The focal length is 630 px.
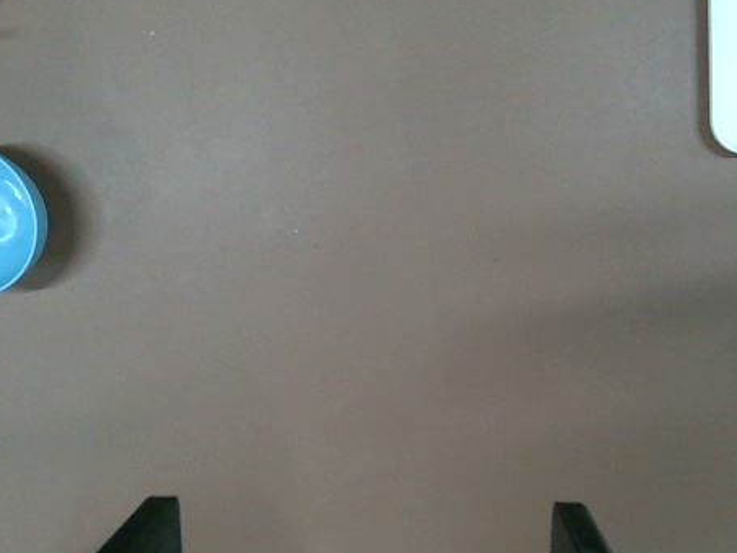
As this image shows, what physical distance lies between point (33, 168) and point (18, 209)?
0.135 ft

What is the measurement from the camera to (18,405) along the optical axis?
640mm

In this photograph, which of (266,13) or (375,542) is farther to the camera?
(375,542)

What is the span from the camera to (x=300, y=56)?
578 millimetres

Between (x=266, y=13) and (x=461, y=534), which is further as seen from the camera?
(x=461, y=534)

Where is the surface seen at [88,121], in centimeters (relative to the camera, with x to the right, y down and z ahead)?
(-25.6, -14.2, 59.7)

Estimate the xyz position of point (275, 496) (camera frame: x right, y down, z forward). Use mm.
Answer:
(-94, 225, 641)

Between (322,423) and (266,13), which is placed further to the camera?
(322,423)

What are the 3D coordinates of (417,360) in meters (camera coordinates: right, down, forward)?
(0.048, 0.082, 0.613)

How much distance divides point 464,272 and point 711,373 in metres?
0.267

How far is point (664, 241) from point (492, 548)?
1.167 ft

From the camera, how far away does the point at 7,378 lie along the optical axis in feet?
2.089

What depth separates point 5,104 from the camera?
0.599 metres

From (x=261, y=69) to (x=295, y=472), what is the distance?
39.0cm

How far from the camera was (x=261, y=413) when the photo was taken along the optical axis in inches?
24.76

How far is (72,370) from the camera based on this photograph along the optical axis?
0.632 meters

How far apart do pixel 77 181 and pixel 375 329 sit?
0.311 metres

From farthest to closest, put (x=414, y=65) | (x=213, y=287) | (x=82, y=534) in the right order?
(x=82, y=534) > (x=213, y=287) > (x=414, y=65)

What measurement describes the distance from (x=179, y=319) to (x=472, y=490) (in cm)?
33.7

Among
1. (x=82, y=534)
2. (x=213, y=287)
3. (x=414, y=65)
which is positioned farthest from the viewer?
(x=82, y=534)

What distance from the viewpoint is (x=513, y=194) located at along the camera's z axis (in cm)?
58.6

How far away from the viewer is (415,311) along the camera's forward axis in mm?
606

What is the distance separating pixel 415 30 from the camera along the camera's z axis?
570 millimetres
